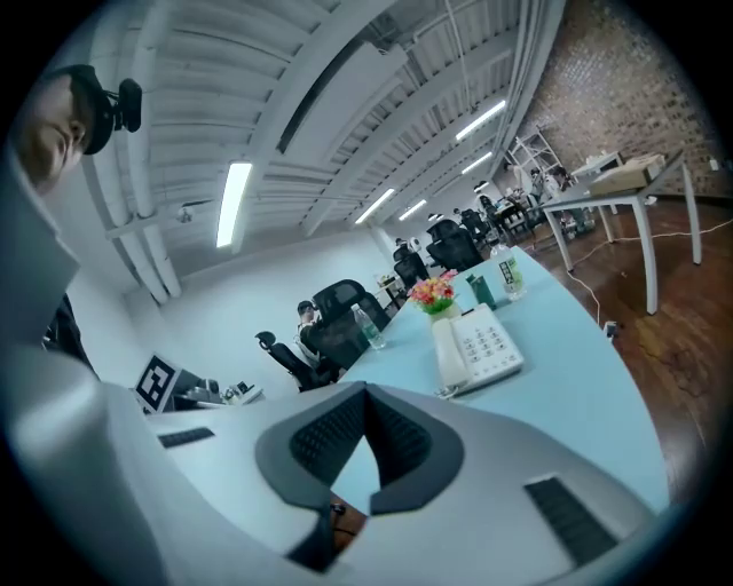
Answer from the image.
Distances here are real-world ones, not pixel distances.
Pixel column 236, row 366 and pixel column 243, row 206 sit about 2.15 meters from each other.
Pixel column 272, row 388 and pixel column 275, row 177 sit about 3.03 meters from each other.
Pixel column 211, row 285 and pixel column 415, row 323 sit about 2.95 meters from each other.
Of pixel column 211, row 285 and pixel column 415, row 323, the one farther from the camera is pixel column 211, row 285.
